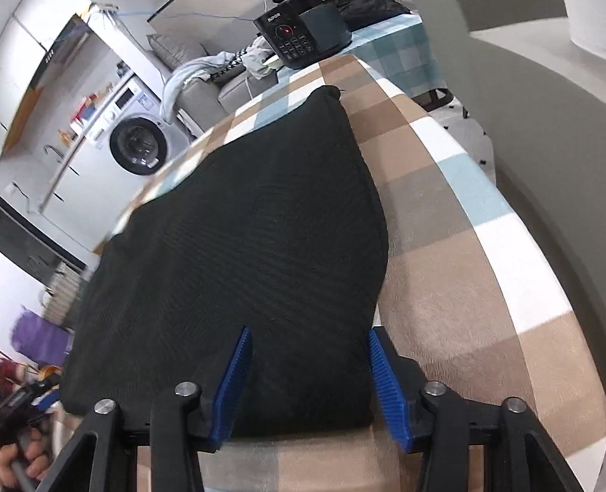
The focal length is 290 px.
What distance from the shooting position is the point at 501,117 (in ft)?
0.71

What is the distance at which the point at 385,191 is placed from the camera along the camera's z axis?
202 millimetres

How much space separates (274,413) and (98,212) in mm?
2980

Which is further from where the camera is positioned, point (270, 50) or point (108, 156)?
point (108, 156)

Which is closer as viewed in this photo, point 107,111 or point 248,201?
point 248,201

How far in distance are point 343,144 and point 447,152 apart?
0.09m

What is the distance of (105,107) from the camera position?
5.115 ft

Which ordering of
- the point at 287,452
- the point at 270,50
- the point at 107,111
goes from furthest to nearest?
the point at 107,111 > the point at 270,50 > the point at 287,452

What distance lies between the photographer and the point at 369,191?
0.19 m

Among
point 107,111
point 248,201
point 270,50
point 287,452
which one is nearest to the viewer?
point 287,452

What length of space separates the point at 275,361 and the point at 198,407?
0.260ft

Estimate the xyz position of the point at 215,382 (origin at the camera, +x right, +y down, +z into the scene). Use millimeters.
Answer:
(-28, 43, 81)

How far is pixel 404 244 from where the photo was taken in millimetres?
169

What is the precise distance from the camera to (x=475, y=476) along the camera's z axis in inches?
2.90

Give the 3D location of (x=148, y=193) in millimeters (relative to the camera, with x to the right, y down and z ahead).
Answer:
(-375, -132, 613)

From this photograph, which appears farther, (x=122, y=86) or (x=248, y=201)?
(x=122, y=86)

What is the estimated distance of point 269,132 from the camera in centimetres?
32.6

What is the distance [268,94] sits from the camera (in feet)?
1.72

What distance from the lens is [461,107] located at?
2.863 ft

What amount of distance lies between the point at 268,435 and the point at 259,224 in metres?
0.15

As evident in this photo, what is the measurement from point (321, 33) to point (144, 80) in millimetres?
1454

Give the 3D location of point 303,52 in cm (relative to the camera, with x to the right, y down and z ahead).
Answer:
(-0.1, -65.8, 80.6)

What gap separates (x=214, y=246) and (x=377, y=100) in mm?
234
